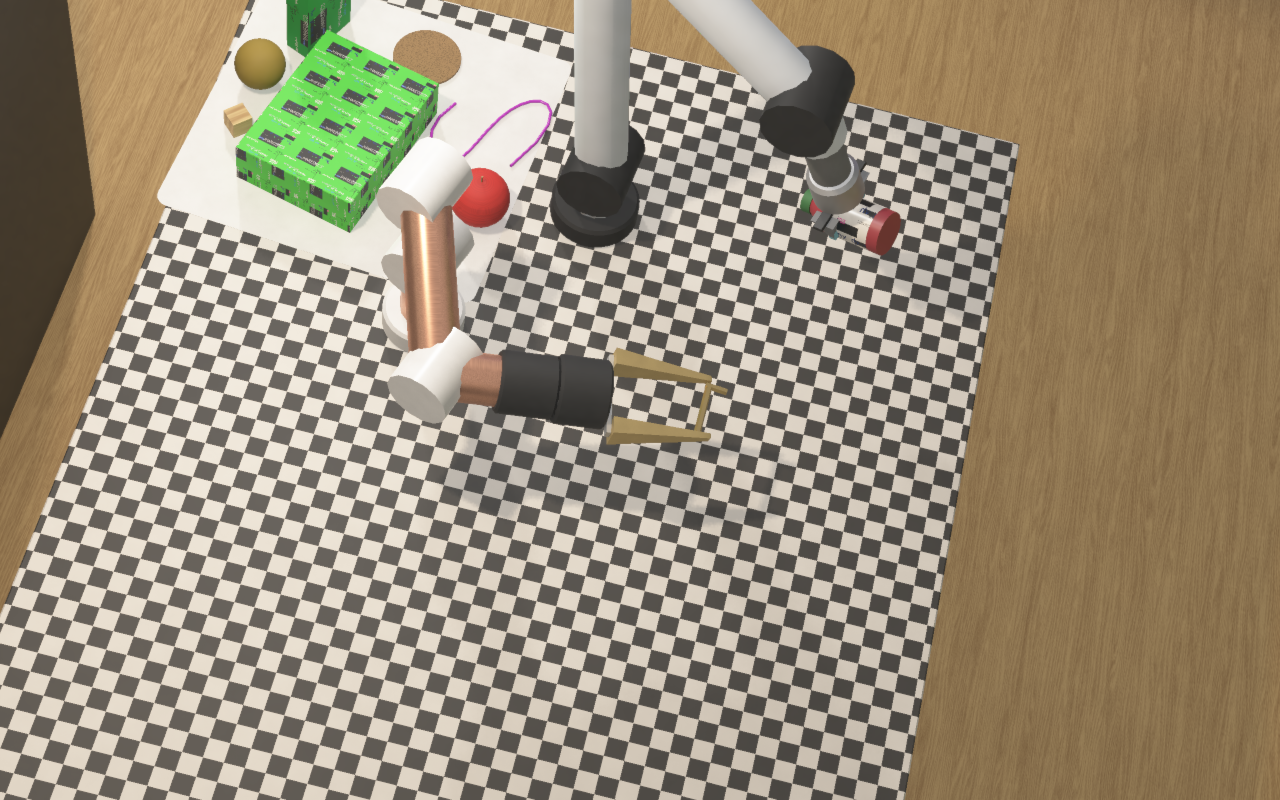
Query: please estimate depth for the hex key near (705, 401)
Result: 9.4 feet.
Query: Which of these is closer to the viewer: the spot at pixel (195, 108) or the spot at pixel (308, 269)?
Result: I'd say the spot at pixel (308, 269).
Query: Distance, the hex key near (705, 401) to the ball near (260, 64)?
Result: Just about 2.5 feet.
Query: How far is the cube near (237, 120) from the spot at pixel (1106, 709)?
Result: 5.2 feet
Query: What's the z-distance of the ball near (260, 64) from the camera?
Result: About 10.4 feet from the camera.
Query: How do the cube near (237, 120) and the spot at pixel (869, 101) compare, which is closer to the camera?
Result: It looks like the cube near (237, 120) is nearer.
Query: What's the z-distance of the spot at pixel (262, 87) from the camera?
Result: 10.4 feet from the camera.
